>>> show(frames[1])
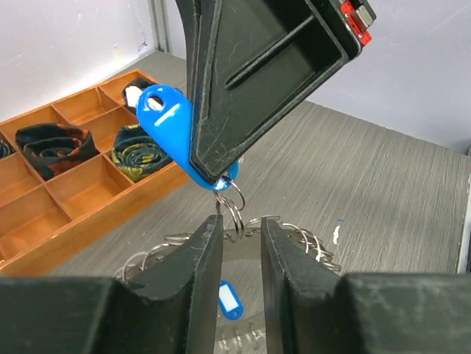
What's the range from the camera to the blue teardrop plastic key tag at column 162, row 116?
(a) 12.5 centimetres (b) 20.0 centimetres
a
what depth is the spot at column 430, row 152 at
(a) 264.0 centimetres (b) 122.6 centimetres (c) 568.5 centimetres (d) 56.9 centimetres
d
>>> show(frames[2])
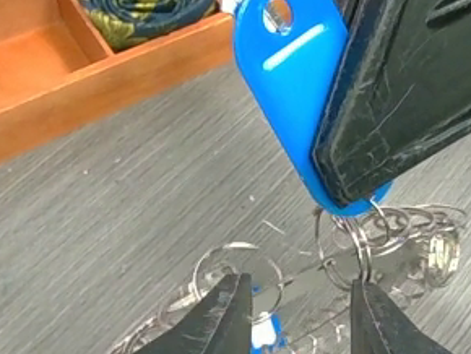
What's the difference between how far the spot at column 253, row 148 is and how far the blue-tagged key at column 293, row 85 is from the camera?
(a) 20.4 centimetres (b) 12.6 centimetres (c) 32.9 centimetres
c
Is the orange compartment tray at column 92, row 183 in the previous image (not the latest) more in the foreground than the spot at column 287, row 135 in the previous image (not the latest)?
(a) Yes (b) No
a
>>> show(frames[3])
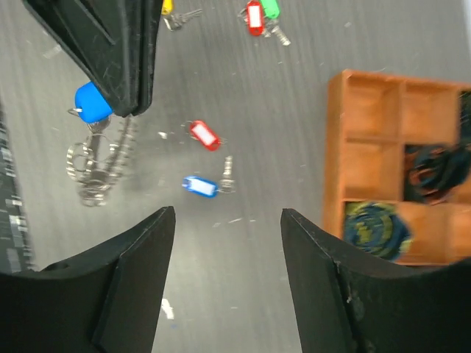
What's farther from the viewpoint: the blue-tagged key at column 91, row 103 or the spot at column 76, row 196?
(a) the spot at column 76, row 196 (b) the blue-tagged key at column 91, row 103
a
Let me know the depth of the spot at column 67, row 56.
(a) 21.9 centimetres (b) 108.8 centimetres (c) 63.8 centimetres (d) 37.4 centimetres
d
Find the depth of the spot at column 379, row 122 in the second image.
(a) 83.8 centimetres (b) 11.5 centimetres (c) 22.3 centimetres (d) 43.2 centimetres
b
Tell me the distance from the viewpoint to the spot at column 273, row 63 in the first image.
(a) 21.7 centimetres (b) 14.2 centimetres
b
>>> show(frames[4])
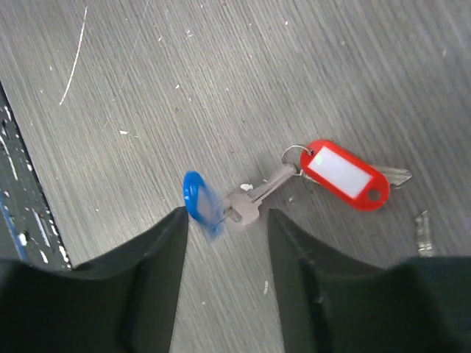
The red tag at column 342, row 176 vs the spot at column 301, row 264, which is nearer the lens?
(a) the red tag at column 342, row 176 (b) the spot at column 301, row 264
b
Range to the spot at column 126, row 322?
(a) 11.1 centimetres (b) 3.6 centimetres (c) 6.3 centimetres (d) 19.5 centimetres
c
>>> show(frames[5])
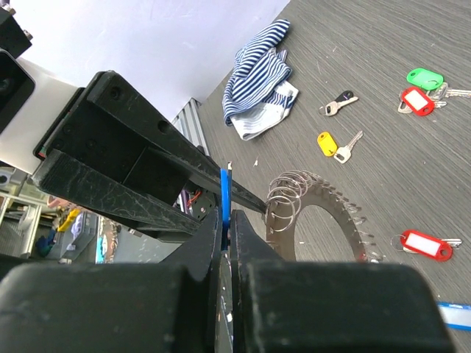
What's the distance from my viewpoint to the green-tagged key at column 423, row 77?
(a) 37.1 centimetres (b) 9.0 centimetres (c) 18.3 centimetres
a
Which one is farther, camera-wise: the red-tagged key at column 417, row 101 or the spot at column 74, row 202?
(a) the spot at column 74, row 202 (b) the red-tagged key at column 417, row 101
b
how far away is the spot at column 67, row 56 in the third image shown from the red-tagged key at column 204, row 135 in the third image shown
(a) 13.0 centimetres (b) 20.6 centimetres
b
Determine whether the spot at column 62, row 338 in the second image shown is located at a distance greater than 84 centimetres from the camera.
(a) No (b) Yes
a
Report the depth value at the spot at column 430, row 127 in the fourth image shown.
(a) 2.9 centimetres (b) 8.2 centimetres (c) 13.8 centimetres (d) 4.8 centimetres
c
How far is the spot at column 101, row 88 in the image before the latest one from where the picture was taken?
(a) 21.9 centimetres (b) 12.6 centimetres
a
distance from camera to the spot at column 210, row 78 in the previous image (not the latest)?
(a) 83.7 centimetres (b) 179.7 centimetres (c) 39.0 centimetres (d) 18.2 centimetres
d
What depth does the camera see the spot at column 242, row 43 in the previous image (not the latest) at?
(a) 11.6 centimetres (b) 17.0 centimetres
b
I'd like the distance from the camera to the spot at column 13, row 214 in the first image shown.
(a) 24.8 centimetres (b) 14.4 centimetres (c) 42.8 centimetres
c
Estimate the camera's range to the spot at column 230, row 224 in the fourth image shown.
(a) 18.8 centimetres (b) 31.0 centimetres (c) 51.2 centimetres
a
